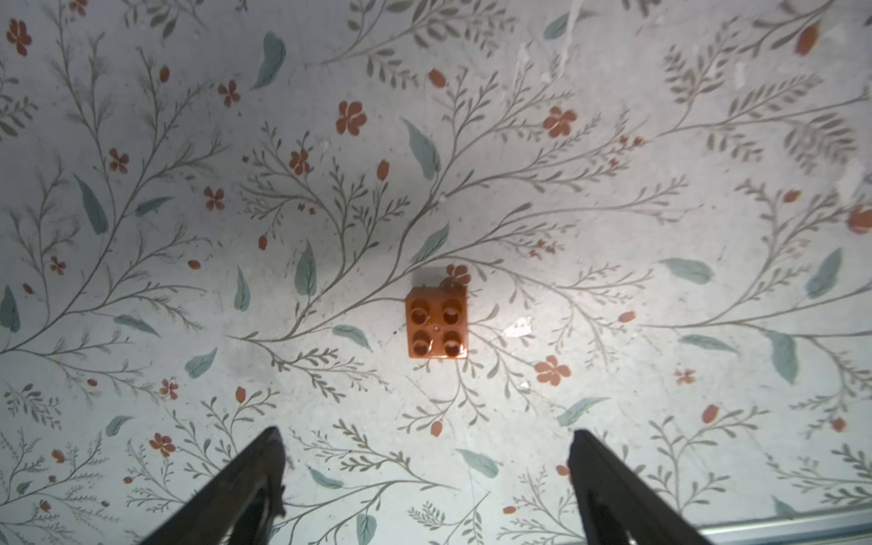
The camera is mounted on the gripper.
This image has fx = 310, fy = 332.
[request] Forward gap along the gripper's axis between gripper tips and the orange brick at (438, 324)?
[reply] ~0.064 m
